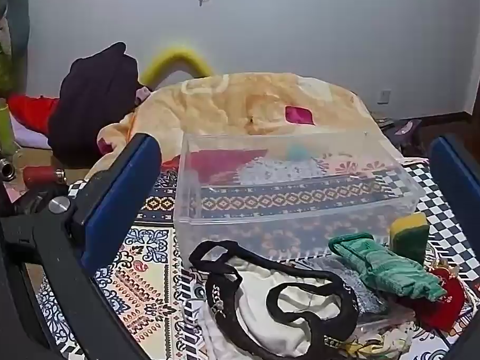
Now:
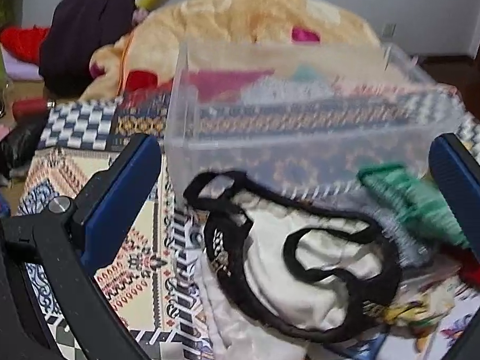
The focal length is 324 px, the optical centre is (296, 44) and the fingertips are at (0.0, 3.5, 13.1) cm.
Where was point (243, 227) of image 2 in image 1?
[235, 282]
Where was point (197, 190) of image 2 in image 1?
[200, 255]
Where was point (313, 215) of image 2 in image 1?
[291, 274]
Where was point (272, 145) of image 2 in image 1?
[262, 220]
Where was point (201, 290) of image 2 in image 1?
[203, 330]
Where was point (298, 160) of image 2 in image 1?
[284, 232]
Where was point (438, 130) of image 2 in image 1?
[409, 200]
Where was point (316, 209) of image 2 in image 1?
[295, 270]
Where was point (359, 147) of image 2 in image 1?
[337, 220]
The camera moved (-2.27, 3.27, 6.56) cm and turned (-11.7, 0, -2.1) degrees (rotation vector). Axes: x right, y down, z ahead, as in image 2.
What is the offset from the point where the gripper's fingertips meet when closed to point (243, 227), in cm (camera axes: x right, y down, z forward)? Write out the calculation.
Match in image 1: (235, 282)
Lens distortion: too large to triangulate
Depth ~ 17.0 cm
Right of the camera ~ -3.2 cm
Down from the camera ~ 11.0 cm
Offset = (right, down, depth) - fingertips = (-3.2, 11.0, 17.0) - (0.0, 3.5, 13.1) = (-3.2, 7.5, 3.9) cm
Between the fingers? no
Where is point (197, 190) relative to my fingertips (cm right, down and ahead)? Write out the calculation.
Match in image 1: (200, 255)
Lens distortion: too large to triangulate
Depth ~ 20.2 cm
Right of the camera ~ -6.9 cm
Down from the camera ~ 10.2 cm
Offset = (right, down, depth) - fingertips = (-6.9, 10.2, 20.2) - (0.0, 3.5, 13.1) = (-6.9, 6.7, 7.1) cm
Between the fingers? no
